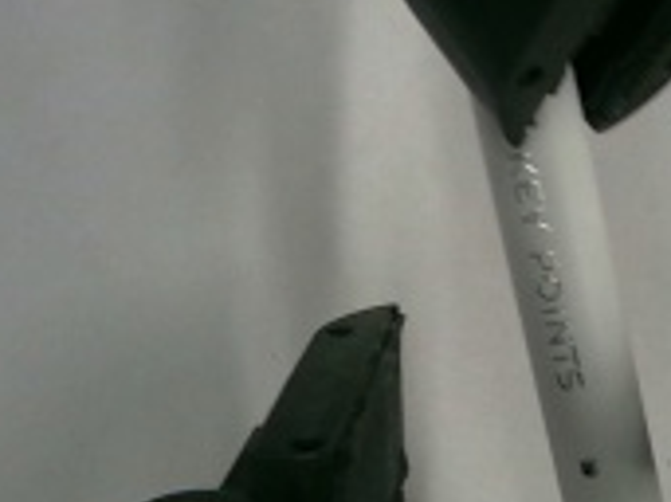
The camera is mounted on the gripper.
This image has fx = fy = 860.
The pen at (x=578, y=378) has a depth from the camera of 95 mm.
The spot at (x=496, y=276) is at a depth of 159 mm.
Depth comparison of the spot at (x=119, y=237) and the spot at (x=508, y=374): the farther is the spot at (x=508, y=374).
Of the spot at (x=512, y=143) and the spot at (x=425, y=268), the more distant from the viewpoint is the spot at (x=425, y=268).
